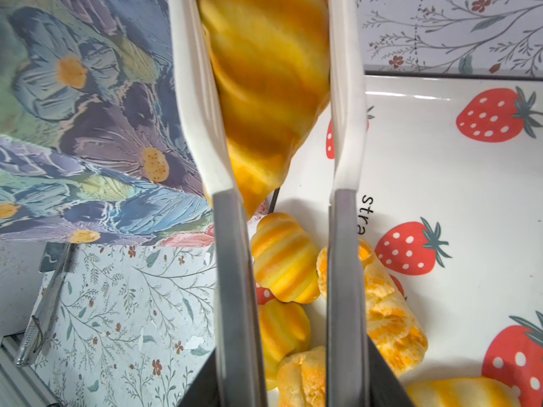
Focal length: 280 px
The strawberry tray at (505,206) sits 219 mm from the camera.
In camera coordinates, the striped golden croissant at (267,56) has a depth of 110 mm.
The spot at pixel (88,143) appears at a camera distance of 183 mm.
Measured from the camera, the spot at pixel (59,112) is 171 mm away.
